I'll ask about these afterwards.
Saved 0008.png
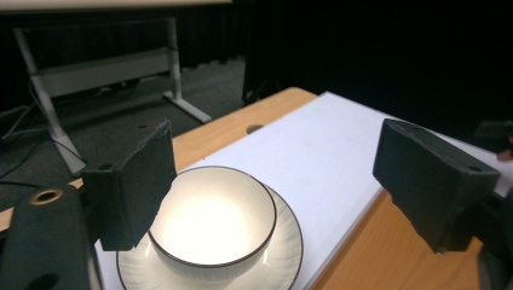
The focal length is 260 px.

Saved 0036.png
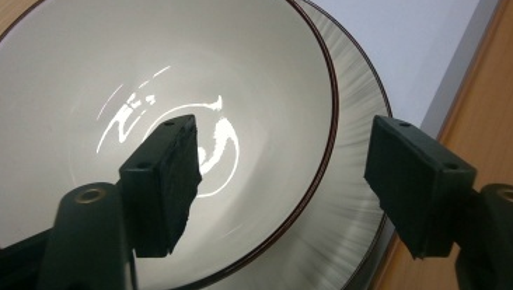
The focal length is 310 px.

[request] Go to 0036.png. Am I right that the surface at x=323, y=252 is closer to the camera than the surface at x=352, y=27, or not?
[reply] yes
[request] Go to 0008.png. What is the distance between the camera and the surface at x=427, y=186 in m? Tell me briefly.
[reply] It's about 0.08 meters away.
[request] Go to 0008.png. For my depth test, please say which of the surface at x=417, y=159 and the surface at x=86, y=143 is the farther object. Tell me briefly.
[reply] The surface at x=86, y=143 is deeper.
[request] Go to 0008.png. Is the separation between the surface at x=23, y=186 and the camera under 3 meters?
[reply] yes
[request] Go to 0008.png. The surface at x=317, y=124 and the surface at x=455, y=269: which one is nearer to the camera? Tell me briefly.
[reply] The surface at x=455, y=269 is closer.
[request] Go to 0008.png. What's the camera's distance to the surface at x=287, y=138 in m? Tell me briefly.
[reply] Roughly 0.48 meters.
